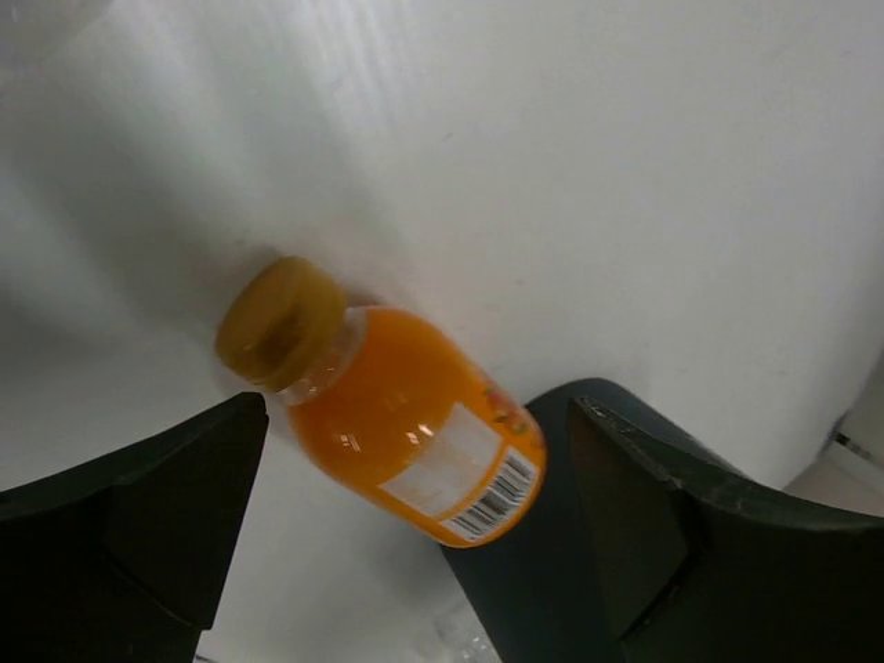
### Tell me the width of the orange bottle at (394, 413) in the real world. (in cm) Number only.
5.7

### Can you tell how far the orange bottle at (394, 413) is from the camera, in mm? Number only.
160

